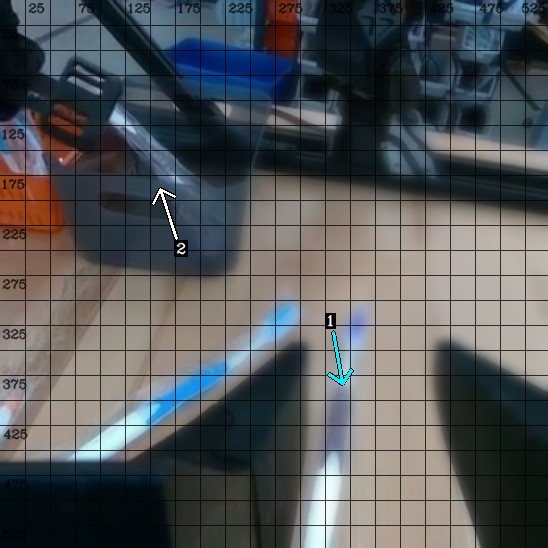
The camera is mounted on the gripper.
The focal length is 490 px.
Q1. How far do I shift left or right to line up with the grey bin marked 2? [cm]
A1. About 11.8 centimeters to the left, I think.

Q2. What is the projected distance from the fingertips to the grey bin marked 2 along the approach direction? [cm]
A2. Estimated 22.4 centimeters.

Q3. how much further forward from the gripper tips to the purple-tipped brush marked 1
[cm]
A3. Still 17.3 centimeters.

